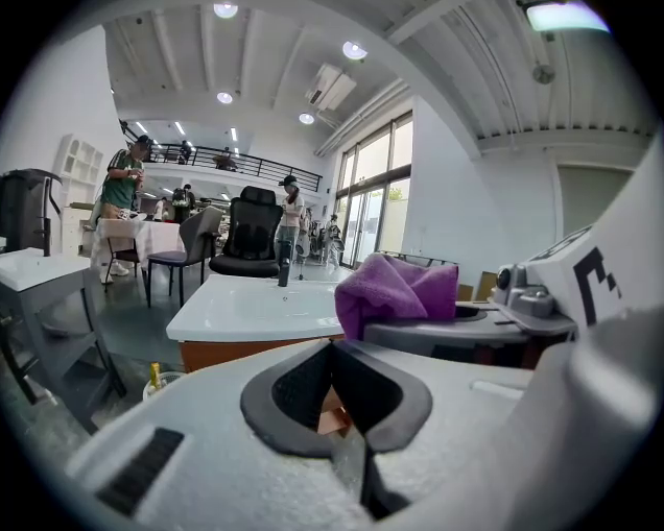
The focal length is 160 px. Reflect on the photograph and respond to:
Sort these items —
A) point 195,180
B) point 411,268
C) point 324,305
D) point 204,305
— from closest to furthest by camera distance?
point 411,268 < point 204,305 < point 324,305 < point 195,180

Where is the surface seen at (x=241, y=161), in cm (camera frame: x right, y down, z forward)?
(-312.5, -361.9, 443.4)

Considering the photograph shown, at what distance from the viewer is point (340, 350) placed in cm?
9.0

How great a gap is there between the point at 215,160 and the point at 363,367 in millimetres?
6686

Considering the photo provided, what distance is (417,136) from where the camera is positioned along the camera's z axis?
95.71 inches

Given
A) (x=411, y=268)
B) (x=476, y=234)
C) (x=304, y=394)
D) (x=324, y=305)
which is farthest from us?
(x=476, y=234)

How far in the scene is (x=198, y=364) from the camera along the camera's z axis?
254 mm

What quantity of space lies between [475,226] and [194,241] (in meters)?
3.02

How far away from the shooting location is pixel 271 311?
417mm

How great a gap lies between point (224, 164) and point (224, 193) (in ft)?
3.42

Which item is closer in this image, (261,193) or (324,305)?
(324,305)

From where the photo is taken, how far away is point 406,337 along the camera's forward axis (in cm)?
8.4

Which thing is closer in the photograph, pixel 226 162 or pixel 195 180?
pixel 195 180

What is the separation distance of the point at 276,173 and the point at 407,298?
6311 millimetres

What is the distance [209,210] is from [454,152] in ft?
10.91

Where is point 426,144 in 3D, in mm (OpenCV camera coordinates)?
(1783, -2285, 2276)

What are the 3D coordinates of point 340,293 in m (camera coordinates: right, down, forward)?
(0.006, 0.019, 0.105)

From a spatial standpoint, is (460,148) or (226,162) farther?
(226,162)

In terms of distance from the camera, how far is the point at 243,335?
0.30 m

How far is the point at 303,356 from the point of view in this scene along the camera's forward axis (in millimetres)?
80

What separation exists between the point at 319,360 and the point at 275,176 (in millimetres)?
6272

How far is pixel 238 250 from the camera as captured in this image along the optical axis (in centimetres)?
133.2

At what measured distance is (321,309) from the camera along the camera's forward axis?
49.6 cm
